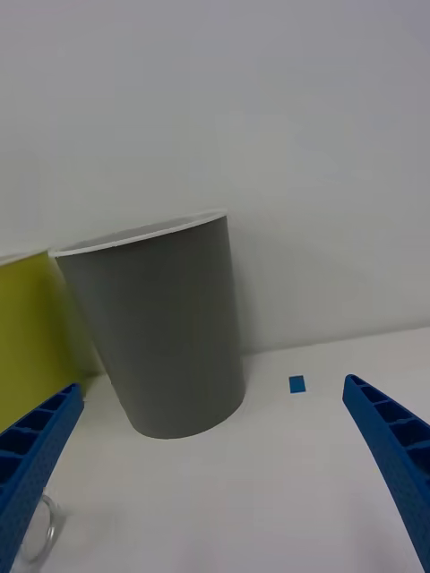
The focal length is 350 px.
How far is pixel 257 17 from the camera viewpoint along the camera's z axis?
0.41 meters

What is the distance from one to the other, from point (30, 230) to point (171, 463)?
38.7 cm

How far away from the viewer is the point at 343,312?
0.53 meters

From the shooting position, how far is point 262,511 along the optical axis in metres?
0.29

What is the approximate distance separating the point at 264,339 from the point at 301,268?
12.7cm

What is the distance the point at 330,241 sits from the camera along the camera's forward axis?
493mm

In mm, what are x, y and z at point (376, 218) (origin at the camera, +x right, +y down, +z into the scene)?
(223, -94, 478)

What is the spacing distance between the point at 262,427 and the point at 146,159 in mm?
368

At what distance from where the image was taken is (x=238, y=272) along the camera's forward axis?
1.698 ft

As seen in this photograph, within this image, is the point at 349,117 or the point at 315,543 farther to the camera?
the point at 349,117

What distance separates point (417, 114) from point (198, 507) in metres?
0.51

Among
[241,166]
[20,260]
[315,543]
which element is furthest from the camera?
[241,166]

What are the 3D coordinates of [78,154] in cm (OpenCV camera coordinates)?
(-18.6, -18.2, 47.9)

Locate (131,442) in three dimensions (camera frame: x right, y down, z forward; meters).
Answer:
(-0.096, 0.181, 0.407)

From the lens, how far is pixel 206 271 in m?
0.36

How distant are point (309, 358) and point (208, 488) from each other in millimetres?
247

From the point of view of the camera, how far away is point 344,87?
0.43 m

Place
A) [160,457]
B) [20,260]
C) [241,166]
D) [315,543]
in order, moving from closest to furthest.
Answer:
[315,543], [160,457], [20,260], [241,166]

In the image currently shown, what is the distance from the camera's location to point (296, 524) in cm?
26.8

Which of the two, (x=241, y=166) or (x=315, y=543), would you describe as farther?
(x=241, y=166)

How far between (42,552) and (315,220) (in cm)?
46.3

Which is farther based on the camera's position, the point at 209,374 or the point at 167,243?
the point at 209,374

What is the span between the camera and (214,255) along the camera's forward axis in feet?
1.19
